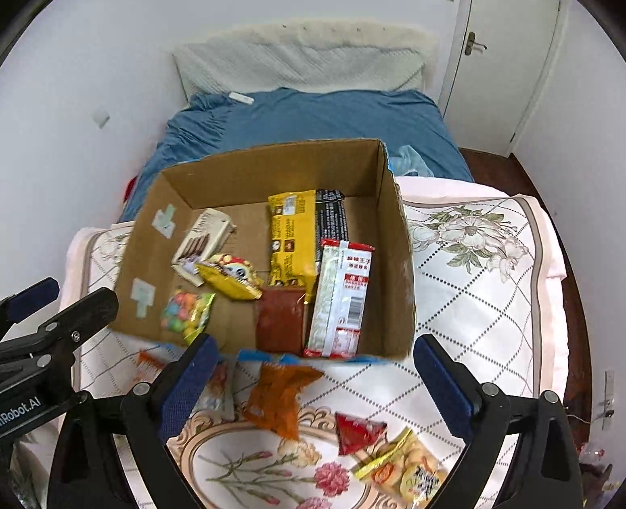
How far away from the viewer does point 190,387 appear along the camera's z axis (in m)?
0.077

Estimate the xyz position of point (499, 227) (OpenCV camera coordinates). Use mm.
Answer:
(251, -39, 266)

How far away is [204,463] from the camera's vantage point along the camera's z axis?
0.206 metres

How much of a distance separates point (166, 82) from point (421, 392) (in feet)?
5.460

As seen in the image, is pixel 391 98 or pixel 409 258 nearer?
pixel 409 258

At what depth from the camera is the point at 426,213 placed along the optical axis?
1.103 feet

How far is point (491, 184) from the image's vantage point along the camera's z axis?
4.672 feet

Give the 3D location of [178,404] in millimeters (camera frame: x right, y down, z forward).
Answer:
(-48, 52, 67)

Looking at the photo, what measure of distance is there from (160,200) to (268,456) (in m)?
0.384

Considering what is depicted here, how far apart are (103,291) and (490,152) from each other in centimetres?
238.9

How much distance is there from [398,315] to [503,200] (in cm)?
28.0

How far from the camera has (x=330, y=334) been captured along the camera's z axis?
10.35 inches

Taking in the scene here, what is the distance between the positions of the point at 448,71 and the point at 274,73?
1.079 meters

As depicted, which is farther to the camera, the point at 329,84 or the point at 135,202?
the point at 329,84

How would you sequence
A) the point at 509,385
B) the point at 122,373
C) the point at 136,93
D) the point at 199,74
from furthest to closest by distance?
the point at 199,74 → the point at 136,93 → the point at 122,373 → the point at 509,385

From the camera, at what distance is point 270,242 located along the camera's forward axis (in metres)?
0.356

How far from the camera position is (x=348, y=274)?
0.891 feet

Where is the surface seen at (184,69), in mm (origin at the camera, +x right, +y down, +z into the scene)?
(-769, -1116, 1033)

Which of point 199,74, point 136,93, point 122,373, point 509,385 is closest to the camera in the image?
point 509,385

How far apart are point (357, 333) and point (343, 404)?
9.2 cm

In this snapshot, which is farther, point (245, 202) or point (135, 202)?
point (135, 202)

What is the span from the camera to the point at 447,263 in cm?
26.0

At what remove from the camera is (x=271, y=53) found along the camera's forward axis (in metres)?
1.027
